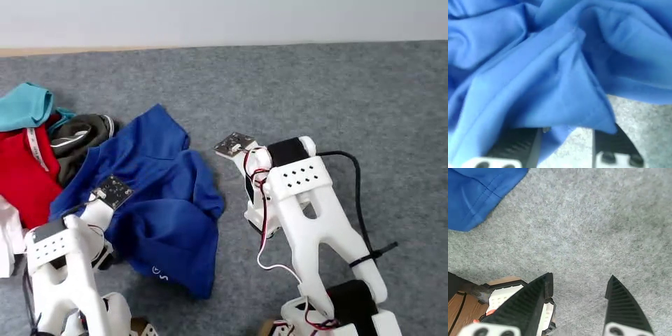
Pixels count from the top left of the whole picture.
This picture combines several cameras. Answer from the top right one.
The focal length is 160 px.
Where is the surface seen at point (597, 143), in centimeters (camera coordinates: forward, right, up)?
(8.7, 2.3, -3.3)

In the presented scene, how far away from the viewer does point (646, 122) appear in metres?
0.14

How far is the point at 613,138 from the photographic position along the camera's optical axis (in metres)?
0.09

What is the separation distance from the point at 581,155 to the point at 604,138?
7.6 cm

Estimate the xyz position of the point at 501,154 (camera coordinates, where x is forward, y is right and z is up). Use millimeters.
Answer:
(81, -28, -36)

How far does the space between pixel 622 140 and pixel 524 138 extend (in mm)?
56

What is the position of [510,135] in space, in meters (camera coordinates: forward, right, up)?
(0.095, -0.027, -0.032)

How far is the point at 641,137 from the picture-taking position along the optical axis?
0.469ft

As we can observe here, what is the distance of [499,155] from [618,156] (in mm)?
59

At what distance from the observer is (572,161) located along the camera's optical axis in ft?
0.52

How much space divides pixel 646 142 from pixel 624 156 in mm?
85

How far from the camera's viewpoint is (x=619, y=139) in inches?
3.55

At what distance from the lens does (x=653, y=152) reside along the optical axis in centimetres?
14.8

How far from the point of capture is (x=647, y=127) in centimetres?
13.9

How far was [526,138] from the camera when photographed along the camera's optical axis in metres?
0.09

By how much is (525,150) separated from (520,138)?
0.037ft

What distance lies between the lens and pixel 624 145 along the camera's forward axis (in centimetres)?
8.6
